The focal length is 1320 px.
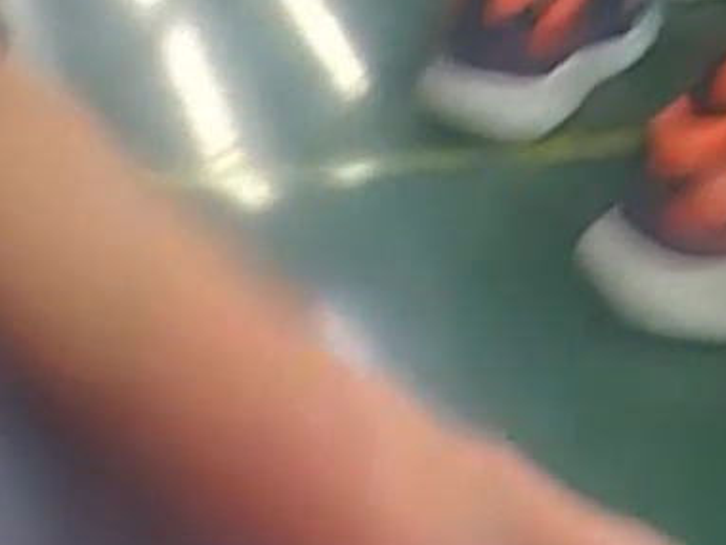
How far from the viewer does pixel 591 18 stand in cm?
81.3

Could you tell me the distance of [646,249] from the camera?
2.044 ft

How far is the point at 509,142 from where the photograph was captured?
826 mm

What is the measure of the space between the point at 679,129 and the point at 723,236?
2.47 inches

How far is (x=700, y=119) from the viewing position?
2.166 feet

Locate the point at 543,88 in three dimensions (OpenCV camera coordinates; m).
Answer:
(0.108, -0.110, 0.797)

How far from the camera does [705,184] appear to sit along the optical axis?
0.631 m

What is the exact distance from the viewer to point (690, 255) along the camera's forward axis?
2.075 feet

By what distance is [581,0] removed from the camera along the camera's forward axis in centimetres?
79.2

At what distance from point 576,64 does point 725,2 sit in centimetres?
25.0

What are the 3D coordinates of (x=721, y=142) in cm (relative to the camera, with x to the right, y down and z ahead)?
(17.6, -6.4, 66.1)

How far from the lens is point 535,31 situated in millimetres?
748

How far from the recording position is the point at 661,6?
0.933 metres

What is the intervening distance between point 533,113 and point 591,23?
6.5cm

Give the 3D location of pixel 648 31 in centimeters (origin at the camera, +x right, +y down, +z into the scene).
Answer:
(19.4, -16.4, 90.7)
